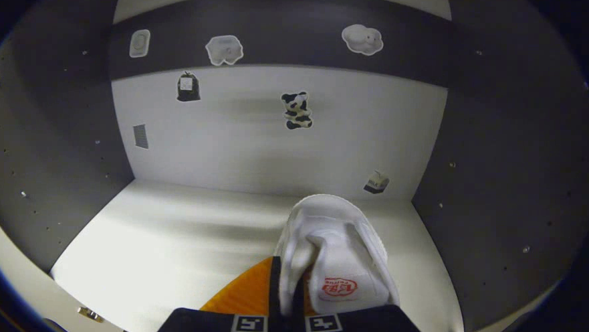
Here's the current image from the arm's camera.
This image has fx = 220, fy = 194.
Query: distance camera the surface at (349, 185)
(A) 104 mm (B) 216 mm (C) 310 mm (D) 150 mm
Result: C
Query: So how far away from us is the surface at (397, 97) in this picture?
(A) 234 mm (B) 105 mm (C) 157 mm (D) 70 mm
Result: A
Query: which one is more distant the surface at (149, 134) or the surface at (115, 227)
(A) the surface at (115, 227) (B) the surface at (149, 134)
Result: B
